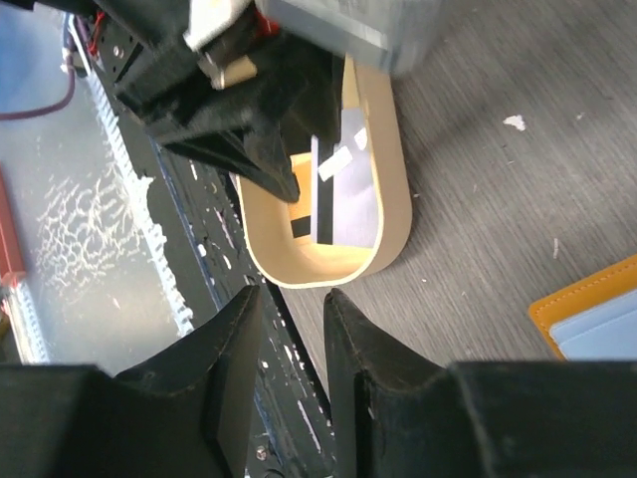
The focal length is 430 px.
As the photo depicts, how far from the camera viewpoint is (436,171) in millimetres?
245

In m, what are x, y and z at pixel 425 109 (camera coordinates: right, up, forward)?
(0.060, 0.073, 0.246)

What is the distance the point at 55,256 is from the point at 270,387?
0.401 meters

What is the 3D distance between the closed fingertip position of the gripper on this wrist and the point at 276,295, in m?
0.182

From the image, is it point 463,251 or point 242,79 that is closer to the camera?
point 242,79

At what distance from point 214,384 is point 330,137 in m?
0.187

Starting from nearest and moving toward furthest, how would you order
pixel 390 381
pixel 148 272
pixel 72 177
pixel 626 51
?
pixel 390 381 < pixel 626 51 < pixel 148 272 < pixel 72 177

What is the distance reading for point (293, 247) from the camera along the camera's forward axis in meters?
0.297

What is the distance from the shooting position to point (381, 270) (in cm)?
27.0

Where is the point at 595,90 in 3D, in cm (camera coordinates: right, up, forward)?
(12.4, 6.7, 19.8)

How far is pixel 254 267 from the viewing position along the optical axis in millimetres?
338

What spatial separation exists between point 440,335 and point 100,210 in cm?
40.3

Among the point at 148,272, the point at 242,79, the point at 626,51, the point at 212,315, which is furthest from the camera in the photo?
the point at 148,272

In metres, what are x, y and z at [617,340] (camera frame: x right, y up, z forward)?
(0.130, -0.044, 0.191)

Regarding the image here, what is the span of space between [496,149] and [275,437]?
10.31 inches

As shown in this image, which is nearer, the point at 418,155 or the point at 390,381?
the point at 390,381

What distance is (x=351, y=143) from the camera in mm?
269

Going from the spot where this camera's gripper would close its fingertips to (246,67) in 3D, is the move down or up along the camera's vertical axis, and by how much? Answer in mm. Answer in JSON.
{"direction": "up", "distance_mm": 82}

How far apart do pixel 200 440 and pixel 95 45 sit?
51.0 centimetres

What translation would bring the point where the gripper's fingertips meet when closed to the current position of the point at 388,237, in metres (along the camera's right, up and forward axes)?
(0.046, 0.021, 0.078)

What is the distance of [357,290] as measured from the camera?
0.925ft

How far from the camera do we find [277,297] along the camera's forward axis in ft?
1.074

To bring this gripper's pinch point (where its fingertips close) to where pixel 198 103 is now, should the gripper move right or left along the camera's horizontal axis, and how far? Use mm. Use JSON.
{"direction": "left", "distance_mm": 37}

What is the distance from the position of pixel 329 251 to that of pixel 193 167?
16.5 centimetres

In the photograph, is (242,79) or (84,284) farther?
(84,284)

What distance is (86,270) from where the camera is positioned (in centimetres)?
51.1

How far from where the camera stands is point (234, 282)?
1.159ft
